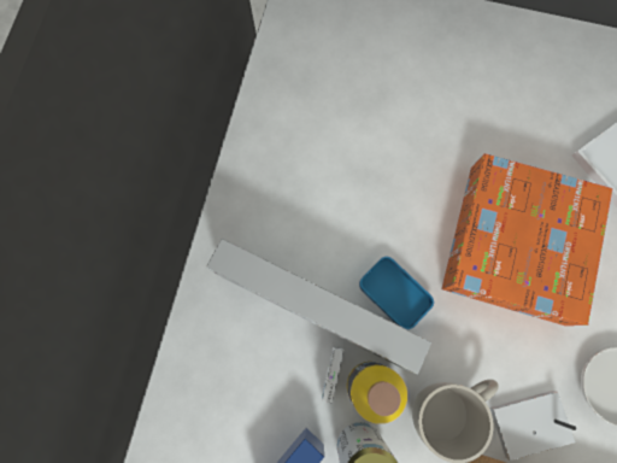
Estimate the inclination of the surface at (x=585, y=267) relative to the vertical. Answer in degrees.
90
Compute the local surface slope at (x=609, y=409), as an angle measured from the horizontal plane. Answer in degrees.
0
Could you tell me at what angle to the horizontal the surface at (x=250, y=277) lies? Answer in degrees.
0
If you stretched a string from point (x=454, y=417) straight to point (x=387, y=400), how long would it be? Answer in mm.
150
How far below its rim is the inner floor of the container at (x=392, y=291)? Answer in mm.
16
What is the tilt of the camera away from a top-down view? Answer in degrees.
12
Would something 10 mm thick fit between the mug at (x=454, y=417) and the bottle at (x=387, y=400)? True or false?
True.
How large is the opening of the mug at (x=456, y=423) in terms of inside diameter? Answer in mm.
70
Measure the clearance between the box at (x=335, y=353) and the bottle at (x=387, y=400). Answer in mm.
14
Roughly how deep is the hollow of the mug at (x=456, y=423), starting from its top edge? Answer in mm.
63
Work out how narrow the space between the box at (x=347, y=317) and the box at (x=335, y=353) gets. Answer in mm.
11
